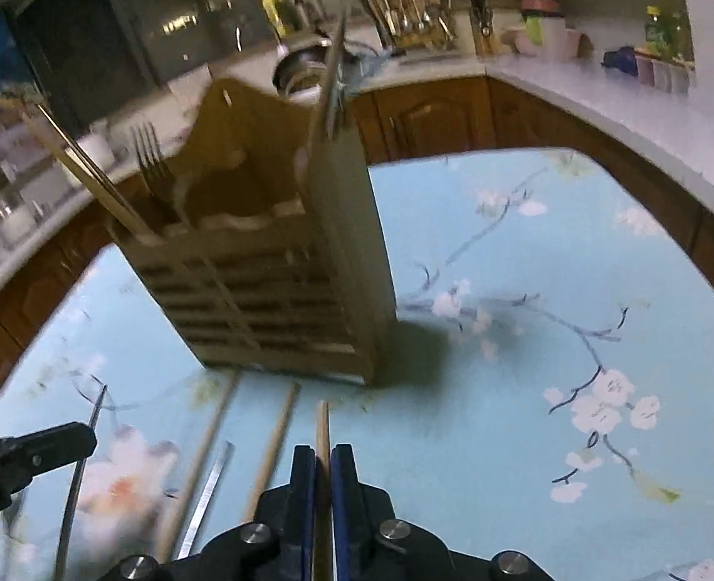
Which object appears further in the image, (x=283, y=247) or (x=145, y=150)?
(x=145, y=150)

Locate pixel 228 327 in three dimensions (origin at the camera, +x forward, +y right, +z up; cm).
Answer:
(23.2, -8.0, -2.2)

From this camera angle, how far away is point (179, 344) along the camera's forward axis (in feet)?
1.005

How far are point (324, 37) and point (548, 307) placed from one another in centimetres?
141.6

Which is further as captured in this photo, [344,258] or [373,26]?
[373,26]

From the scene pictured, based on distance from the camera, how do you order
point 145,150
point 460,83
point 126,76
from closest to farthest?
point 145,150 → point 460,83 → point 126,76

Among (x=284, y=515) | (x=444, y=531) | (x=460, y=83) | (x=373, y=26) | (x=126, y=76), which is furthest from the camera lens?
(x=126, y=76)

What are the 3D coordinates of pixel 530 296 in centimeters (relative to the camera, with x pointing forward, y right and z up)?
(25.0, 12.0, 0.0)

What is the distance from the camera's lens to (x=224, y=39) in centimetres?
152.0

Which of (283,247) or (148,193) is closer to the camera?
(283,247)

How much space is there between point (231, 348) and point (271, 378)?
0.110ft

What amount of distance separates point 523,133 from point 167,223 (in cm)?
90.9

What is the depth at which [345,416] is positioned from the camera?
8.25 inches

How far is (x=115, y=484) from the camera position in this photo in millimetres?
199

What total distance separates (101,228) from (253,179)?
1372mm

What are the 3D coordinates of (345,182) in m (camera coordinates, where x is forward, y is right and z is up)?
(0.180, -0.005, 0.051)

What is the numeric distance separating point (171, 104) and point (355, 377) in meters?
1.896

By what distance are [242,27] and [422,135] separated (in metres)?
1.008

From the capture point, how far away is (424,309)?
0.265 m

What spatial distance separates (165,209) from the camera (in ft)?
0.761

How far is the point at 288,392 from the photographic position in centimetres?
23.4

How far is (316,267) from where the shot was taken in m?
0.179

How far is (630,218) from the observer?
0.995 ft
